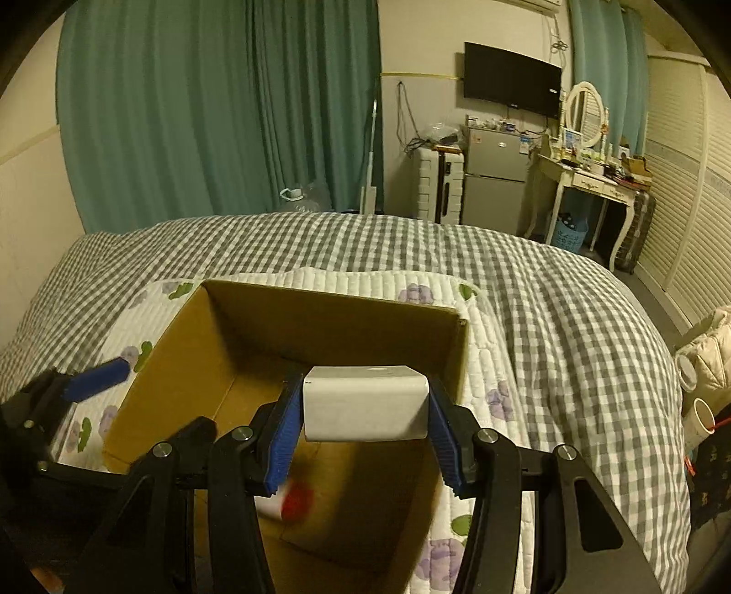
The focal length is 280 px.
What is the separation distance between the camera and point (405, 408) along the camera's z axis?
104 mm

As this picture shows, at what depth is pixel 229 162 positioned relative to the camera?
147.6cm

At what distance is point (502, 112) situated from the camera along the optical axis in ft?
4.741

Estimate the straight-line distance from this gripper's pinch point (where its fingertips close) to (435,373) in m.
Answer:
0.100

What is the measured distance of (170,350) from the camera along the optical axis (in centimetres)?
19.1

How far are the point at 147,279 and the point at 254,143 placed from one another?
6.034ft

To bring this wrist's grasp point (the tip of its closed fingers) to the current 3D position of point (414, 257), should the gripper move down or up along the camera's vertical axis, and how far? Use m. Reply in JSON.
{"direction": "up", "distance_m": 0.108}

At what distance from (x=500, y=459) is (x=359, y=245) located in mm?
386

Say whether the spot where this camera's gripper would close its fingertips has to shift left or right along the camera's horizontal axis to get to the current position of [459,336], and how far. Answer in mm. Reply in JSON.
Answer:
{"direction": "right", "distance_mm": 59}

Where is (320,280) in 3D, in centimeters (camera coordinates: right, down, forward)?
(-5.7, -3.5, 36.1)

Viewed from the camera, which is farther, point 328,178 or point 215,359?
point 328,178

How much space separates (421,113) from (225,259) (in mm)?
1826

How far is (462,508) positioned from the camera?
0.564 feet

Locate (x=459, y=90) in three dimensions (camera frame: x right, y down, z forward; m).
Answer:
(0.649, -1.481, 1.428)

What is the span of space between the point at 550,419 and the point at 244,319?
1.005 feet

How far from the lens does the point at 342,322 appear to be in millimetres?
203

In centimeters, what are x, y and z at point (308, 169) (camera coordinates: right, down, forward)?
(-44.8, -108.7, 200.7)

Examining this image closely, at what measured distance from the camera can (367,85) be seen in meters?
1.568

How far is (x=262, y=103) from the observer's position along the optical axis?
1.615 meters

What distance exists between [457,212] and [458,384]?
5.597 feet

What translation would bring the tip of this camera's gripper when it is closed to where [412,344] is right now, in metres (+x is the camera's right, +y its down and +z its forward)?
(0.032, -0.010, 0.068)

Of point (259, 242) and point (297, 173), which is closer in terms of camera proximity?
point (259, 242)

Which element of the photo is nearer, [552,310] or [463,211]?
[552,310]

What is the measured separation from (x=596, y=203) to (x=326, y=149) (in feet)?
7.157

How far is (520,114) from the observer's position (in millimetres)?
1416

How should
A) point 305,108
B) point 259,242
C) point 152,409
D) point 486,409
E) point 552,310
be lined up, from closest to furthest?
point 152,409 < point 486,409 < point 552,310 < point 259,242 < point 305,108

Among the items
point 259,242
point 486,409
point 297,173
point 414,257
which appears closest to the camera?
point 486,409
